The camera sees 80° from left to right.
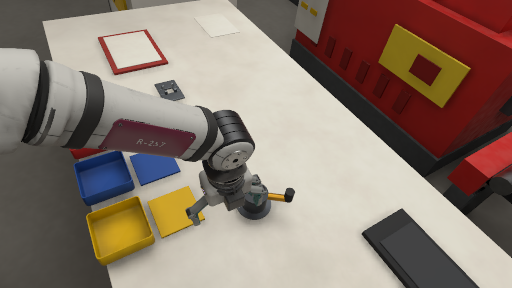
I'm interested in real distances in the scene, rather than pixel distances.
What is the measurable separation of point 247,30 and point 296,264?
3.938 feet

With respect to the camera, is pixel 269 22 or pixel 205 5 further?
pixel 269 22

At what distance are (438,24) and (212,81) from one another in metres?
1.269

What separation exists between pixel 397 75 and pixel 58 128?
200.4 centimetres

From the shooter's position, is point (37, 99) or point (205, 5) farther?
point (205, 5)

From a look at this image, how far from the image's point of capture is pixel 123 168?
91.2cm

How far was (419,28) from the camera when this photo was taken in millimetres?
1721

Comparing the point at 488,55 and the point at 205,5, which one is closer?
the point at 488,55

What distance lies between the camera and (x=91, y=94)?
0.269 m

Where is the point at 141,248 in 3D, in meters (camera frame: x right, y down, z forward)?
(-0.281, 0.257, 0.749)

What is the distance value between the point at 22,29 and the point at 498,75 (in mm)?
3552

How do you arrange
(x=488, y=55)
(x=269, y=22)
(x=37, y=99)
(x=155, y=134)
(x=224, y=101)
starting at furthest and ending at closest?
1. (x=269, y=22)
2. (x=488, y=55)
3. (x=224, y=101)
4. (x=155, y=134)
5. (x=37, y=99)

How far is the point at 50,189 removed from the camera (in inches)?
66.11

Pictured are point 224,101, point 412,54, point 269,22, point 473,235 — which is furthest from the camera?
point 269,22

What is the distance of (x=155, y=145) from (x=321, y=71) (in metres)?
2.357

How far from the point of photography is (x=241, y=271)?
744 millimetres

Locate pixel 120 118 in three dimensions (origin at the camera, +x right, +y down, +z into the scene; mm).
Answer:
(-130, -24, 292)

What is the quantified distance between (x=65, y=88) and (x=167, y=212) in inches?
24.43

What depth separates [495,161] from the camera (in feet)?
3.722

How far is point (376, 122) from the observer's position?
2.185 m

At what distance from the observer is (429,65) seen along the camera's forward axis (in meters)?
1.705

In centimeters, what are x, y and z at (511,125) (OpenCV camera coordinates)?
(196.6, -14.2, 234.8)

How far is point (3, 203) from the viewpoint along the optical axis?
1.598 metres
